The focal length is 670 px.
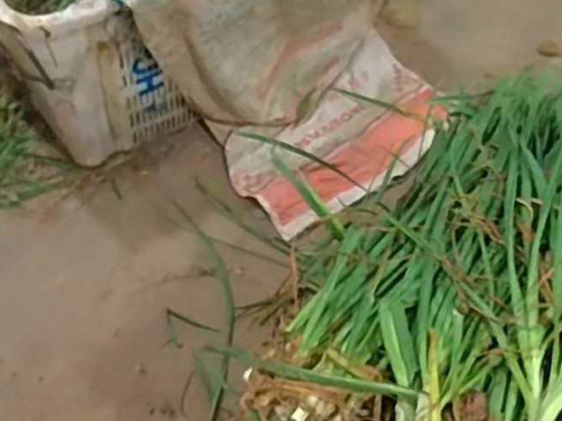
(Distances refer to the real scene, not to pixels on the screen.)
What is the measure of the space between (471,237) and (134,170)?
0.825 m

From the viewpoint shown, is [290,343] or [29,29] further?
[29,29]

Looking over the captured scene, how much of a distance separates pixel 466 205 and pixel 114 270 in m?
0.701

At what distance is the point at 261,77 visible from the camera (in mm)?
1202

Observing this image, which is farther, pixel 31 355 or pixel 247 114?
pixel 247 114

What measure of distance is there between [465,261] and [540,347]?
0.335 ft

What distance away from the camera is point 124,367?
0.999 meters

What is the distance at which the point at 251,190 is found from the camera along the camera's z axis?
1187mm

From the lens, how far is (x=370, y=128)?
1.291 metres

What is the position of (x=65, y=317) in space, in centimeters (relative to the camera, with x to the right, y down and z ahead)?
(-32.9, 16.3, 106.0)

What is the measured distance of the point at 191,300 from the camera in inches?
42.12

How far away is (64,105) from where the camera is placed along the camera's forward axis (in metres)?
1.106

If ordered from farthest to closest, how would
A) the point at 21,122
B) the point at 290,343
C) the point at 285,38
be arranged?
the point at 21,122 > the point at 285,38 > the point at 290,343

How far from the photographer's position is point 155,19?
992 mm

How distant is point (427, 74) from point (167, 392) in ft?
2.825

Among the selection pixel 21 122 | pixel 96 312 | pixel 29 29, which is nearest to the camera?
pixel 29 29

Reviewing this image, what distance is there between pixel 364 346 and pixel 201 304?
23.58 inches

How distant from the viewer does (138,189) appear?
1.221 m

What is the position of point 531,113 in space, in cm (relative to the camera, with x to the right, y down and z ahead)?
(26.7, -10.3, 68.5)

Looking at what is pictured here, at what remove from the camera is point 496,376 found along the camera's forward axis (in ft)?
1.469

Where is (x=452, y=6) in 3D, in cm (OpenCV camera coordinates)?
(41.8, -49.6, 157.0)

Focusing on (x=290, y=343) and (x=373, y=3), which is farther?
(x=373, y=3)

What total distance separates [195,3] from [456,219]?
60.8 cm
